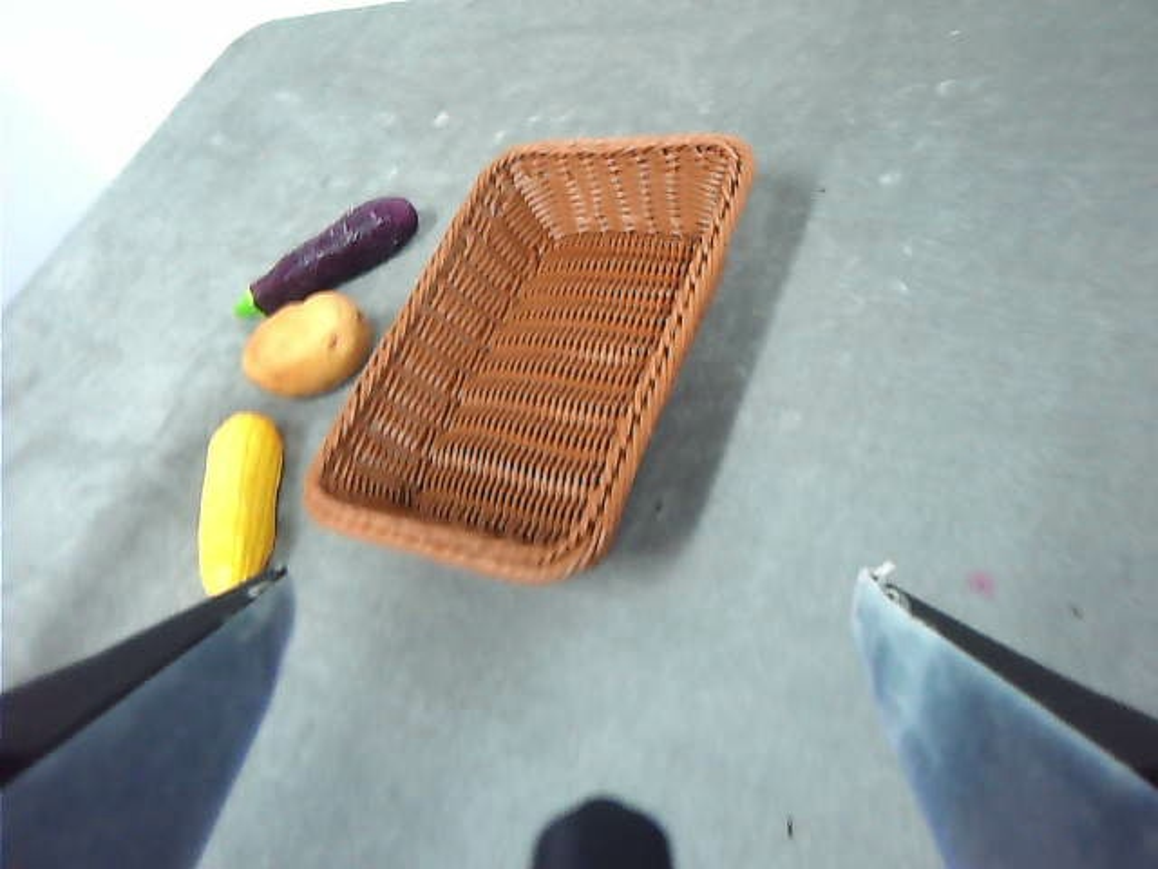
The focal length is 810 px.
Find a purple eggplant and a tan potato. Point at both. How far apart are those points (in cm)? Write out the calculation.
Purple eggplant: pixel (335, 252), depth ≈ 62.6 cm
Tan potato: pixel (310, 344), depth ≈ 55.1 cm
Difference across the image ≈ 7.9 cm
Depth difference = 62.6 − 55.1 = 7.5 cm
Straight-line distance = √(difference across the image² + depth difference²) = √(7.9² + 7.5²) = 10.9 cm
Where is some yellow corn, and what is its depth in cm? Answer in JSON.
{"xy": [239, 500], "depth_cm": 51.0}
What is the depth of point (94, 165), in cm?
88.5
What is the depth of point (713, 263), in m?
0.44
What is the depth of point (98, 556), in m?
0.58
